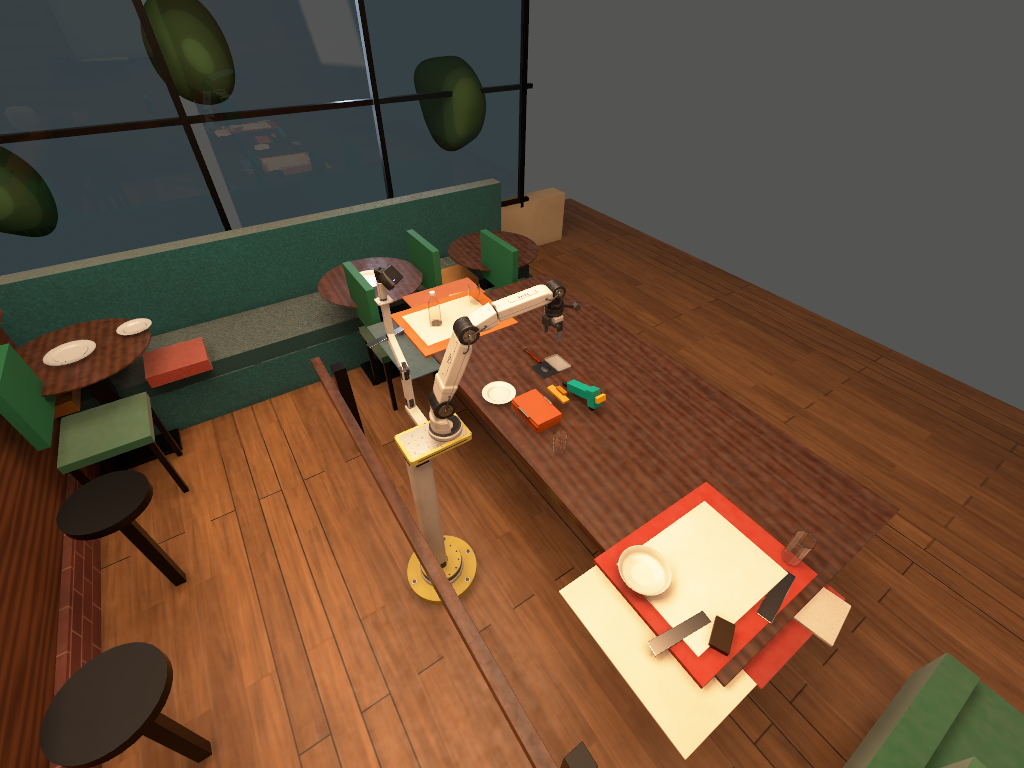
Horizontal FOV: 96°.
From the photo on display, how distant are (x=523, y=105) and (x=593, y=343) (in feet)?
9.848

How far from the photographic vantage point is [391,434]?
10.406 ft

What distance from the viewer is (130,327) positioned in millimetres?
2789

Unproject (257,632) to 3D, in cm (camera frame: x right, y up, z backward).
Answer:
(-121.3, -118.4, -220.1)

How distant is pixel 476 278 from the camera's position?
378.5cm

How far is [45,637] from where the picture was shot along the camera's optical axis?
187.3cm

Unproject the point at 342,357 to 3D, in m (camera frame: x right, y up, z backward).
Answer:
(-1.313, 0.205, -3.578)

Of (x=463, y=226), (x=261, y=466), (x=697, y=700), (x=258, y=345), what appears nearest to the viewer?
(x=697, y=700)

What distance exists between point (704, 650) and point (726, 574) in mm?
288

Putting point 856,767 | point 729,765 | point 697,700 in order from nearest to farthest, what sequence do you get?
point 697,700
point 856,767
point 729,765

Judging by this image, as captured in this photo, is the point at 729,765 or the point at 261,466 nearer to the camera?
the point at 729,765

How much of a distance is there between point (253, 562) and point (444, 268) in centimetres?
254.2

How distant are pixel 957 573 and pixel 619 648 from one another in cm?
228.4

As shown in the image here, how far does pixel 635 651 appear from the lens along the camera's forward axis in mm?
1445

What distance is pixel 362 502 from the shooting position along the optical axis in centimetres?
275.6

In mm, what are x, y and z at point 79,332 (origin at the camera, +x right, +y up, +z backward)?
(-2578, 307, -2753)

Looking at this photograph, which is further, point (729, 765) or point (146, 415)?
point (146, 415)

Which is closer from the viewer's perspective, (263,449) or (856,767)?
(856,767)

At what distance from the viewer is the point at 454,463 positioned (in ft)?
9.800

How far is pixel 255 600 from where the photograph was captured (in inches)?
91.09

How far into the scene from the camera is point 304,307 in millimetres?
3567

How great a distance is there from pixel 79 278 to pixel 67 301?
17.3cm

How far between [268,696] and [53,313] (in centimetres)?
268.5
